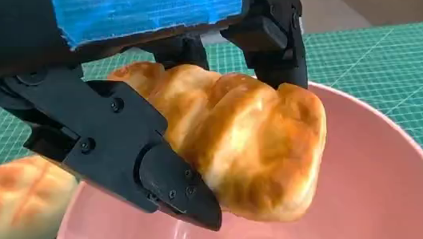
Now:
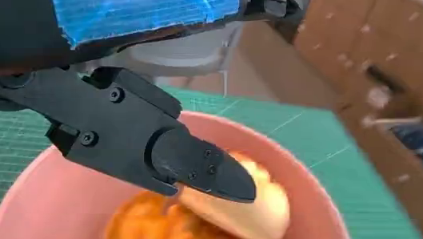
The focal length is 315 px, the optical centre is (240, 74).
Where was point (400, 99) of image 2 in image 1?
out of view
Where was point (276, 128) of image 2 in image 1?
[358, 60]
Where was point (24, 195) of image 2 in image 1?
[91, 210]
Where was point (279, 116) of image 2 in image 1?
[359, 44]
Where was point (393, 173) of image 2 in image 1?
out of view
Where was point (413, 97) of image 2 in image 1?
out of view
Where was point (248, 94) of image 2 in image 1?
[326, 16]
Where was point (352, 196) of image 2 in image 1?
out of view
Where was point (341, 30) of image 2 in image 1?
out of view
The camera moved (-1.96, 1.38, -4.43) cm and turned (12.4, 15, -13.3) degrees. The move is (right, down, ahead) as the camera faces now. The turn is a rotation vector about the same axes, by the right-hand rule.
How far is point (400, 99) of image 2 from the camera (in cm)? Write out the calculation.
Match in image 1: out of view, so can't triangulate
Depth ≈ 162.8 cm
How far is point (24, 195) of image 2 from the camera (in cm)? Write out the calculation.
Match in image 1: (91, 210)
Lens distortion: small
With the camera's turn undone = (91, 210) rotated by (-12.4, -15, 13.3) degrees = (-109, 277)
Parallax in x = -109 - 24 = -133 px
Pixels from centre = -109 - 240 = -349 px
Depth = (focal length × move right - pixels from centre × move ahead) / parallax = (315 × (-1.96) - (-349) × (-4.43)) / (-133) = (-617.4 - 1546.07) / (-133) = -2163.47 / (-133) = 16.3 cm
